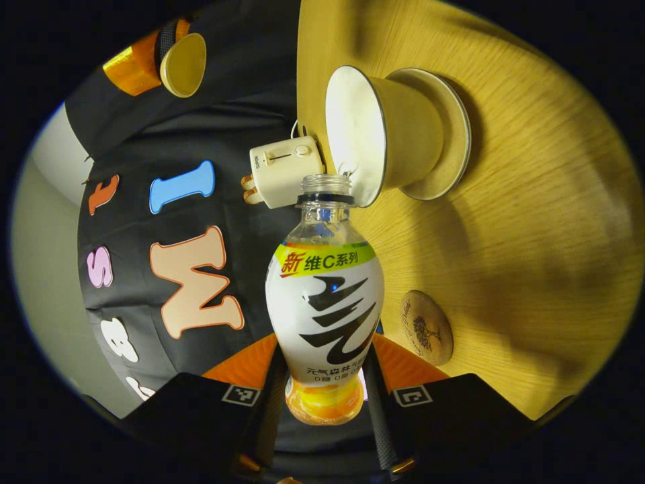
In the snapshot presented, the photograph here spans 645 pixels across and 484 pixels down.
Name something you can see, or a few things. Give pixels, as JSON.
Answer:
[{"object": "teacup", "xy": [395, 134]}]

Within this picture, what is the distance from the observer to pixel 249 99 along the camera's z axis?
23.48 inches

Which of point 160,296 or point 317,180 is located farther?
point 160,296

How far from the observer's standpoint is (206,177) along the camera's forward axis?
2.028 ft

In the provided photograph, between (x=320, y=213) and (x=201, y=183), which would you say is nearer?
(x=320, y=213)

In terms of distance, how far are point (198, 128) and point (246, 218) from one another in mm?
474

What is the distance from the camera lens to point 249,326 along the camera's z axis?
1.801ft

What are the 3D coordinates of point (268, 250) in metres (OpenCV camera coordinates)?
(-0.159, 0.028, 0.615)

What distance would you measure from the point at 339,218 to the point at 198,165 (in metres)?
0.755

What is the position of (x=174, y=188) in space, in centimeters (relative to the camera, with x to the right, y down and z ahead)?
(-52.0, -21.4, 60.4)

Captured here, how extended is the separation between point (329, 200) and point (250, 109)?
0.788 metres

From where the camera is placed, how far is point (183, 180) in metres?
0.609

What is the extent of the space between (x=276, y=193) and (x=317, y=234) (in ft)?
1.040

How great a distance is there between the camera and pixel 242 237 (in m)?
0.618

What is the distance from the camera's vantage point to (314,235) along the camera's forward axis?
0.087 meters

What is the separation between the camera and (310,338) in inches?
3.10

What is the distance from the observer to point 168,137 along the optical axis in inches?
23.81

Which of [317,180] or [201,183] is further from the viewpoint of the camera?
[201,183]
